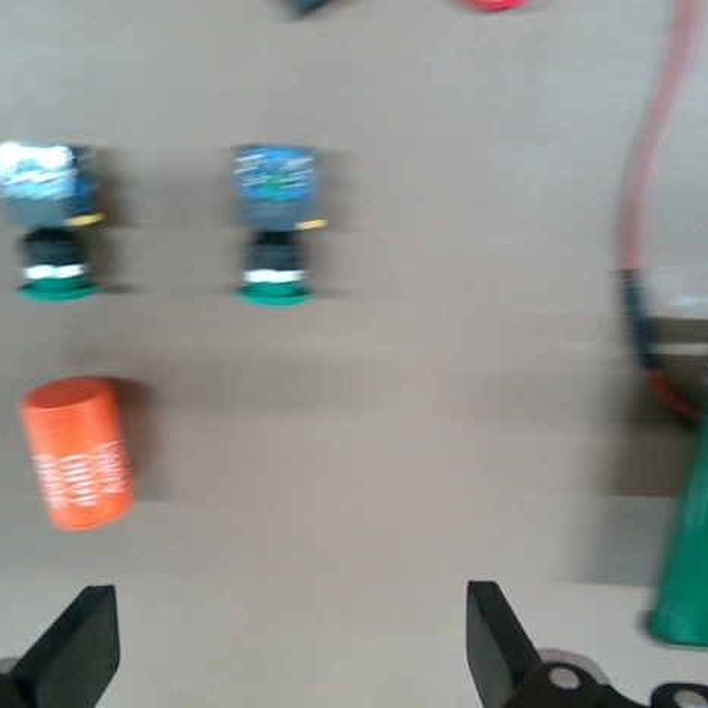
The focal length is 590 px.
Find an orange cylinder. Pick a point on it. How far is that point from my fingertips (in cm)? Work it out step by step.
Where the fingertips would meet: pixel (295, 596), depth ≈ 16.4 cm
Orange cylinder: pixel (72, 423), depth ≈ 32.7 cm
Ahead = object depth − fingertip depth = 32.7 − 16.4 = 16.3 cm
Right of the fingertips ≈ -13.4 cm
Down from the fingertips ≈ -3.4 cm
Straight-line distance = √(ahead² + right² + down²) = √(16.3² + (-13.4)² + (-3.4)²) = 21.4 cm
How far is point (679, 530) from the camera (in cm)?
30.7
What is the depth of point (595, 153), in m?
0.294
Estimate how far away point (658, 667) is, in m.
0.424
